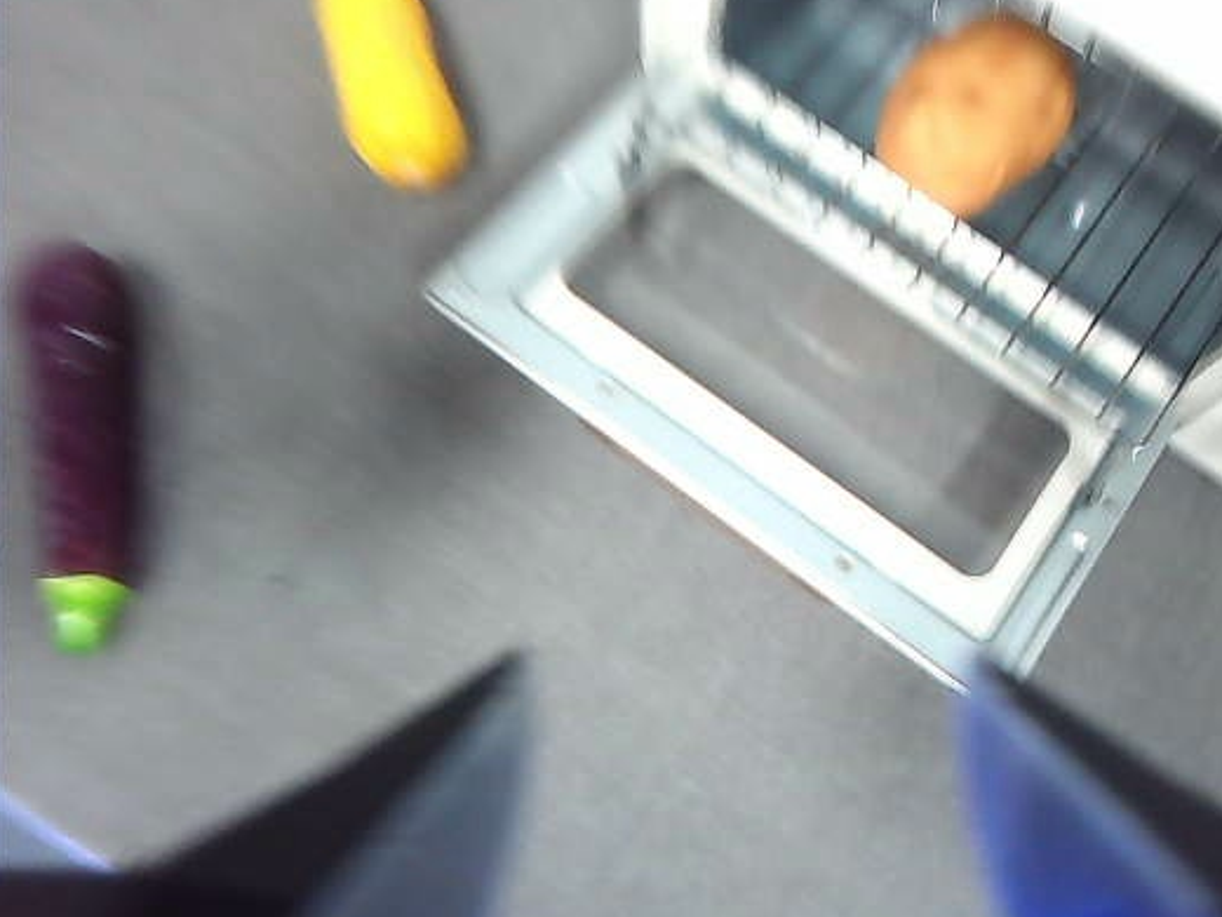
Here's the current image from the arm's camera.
the purple eggplant length estimate ... 17 centimetres
the purple eggplant depth ... 42 centimetres
